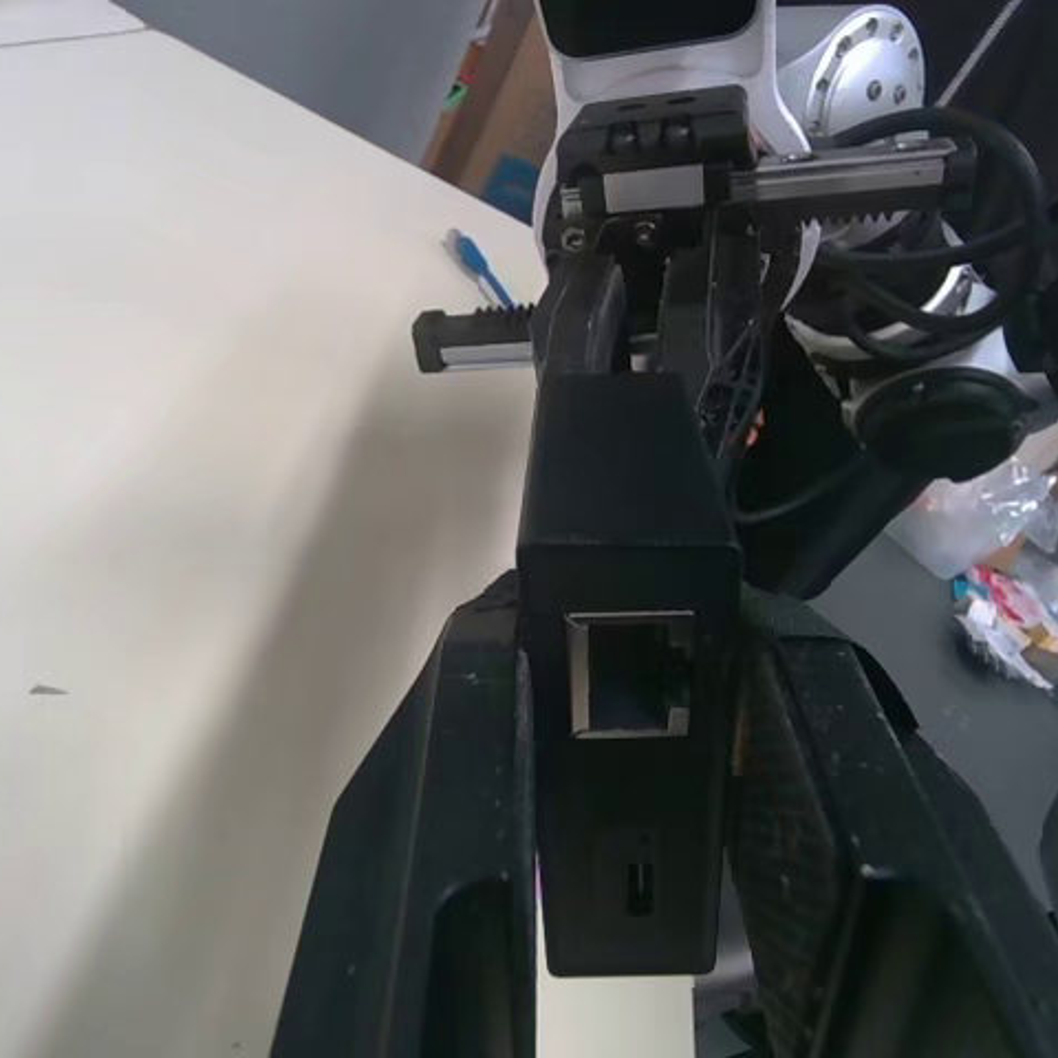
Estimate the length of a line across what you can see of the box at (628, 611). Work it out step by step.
Real size: about 6.9 cm
Endpoints: (628, 375), (628, 973)
Size in the image = 973 - 375 = 598 px
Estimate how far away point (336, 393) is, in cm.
33.5
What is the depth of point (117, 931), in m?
0.161
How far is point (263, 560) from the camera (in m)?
0.250
